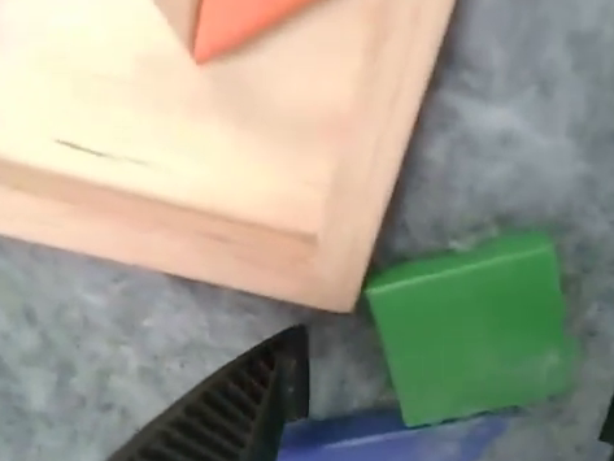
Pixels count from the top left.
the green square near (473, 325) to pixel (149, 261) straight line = 62 millimetres
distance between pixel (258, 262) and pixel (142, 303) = 31 millimetres
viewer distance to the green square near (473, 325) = 112 millimetres
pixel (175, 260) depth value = 109 millimetres
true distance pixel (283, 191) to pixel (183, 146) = 19 millimetres
